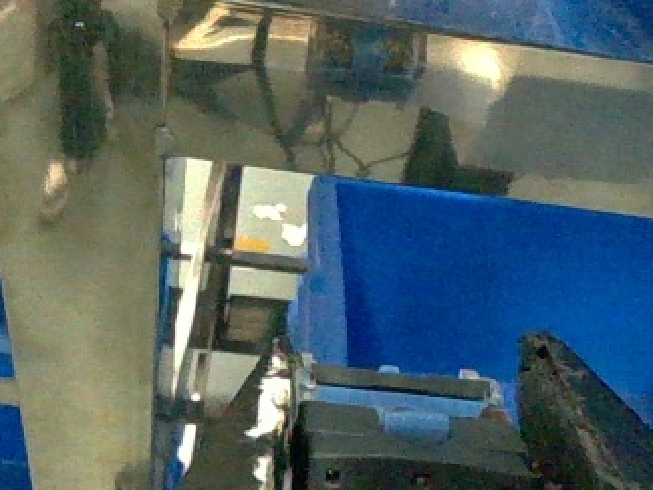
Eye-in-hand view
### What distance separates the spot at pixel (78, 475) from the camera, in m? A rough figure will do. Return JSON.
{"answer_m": 0.23}

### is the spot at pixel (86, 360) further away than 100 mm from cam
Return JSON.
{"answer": true}

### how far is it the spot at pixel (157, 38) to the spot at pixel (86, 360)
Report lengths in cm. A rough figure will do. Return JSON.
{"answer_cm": 9}

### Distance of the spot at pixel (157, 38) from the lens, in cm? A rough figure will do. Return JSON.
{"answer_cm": 15}

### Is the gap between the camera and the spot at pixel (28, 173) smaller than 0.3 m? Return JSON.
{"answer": true}

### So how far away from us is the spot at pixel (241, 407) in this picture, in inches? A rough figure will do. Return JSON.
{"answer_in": 3}

